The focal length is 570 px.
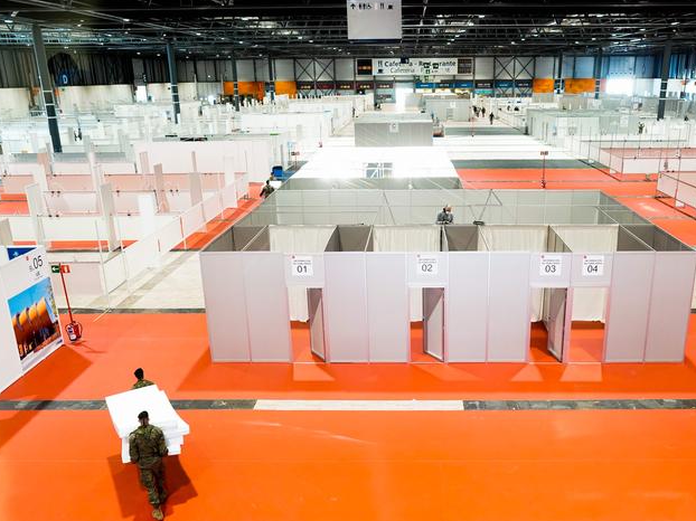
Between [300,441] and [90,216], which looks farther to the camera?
[90,216]

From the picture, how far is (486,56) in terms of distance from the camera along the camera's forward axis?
6971 centimetres

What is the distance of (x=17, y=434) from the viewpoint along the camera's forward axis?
28.3 feet

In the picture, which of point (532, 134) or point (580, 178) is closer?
point (580, 178)

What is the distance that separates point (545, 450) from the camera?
7.88 m

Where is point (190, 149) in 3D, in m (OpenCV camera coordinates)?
(-7.38, -5.23, 26.77)

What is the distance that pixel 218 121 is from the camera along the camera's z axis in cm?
3786

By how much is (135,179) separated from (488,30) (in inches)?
1033

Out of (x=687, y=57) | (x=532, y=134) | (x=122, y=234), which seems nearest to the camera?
(x=122, y=234)

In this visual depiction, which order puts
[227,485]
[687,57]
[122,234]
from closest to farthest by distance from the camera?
[227,485], [122,234], [687,57]

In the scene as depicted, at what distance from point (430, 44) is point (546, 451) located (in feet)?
145

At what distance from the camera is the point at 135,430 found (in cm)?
661

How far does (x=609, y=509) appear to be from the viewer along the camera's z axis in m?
6.78

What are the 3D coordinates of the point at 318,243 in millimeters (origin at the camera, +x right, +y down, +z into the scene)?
(-650, -380, 12486)

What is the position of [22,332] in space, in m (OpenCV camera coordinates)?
(-5.83, 1.30, 10.21)

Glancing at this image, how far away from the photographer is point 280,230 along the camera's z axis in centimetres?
1266

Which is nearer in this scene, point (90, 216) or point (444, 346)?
point (444, 346)

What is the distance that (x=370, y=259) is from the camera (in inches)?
391

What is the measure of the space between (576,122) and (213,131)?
23.8 meters

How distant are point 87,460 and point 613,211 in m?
11.9

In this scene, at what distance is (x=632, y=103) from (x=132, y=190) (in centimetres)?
4502

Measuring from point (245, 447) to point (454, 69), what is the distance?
48042 mm

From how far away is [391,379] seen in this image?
9878 mm
